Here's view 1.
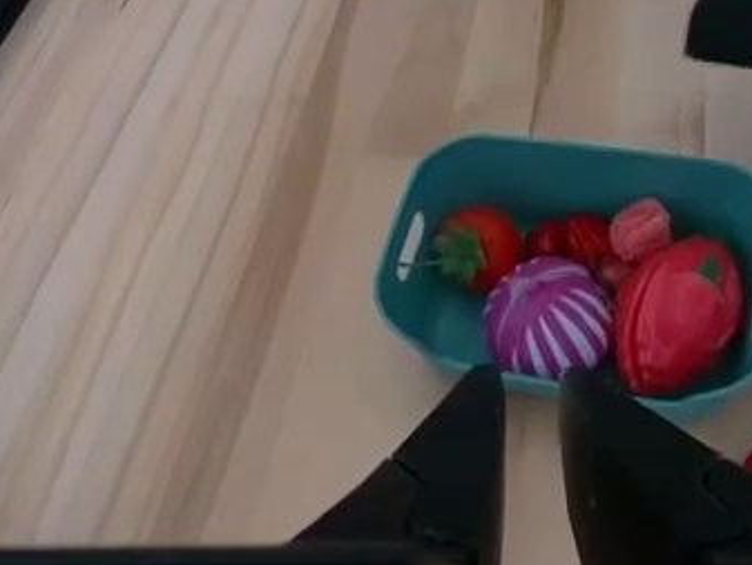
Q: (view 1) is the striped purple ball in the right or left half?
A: right
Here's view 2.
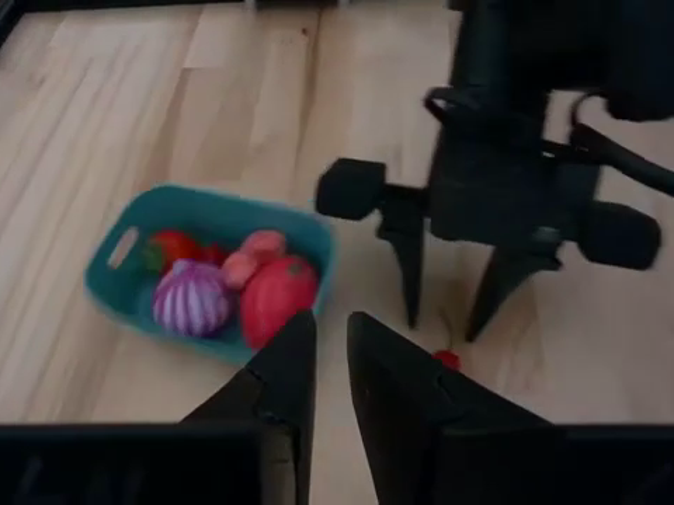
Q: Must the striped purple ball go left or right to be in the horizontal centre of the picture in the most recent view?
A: right
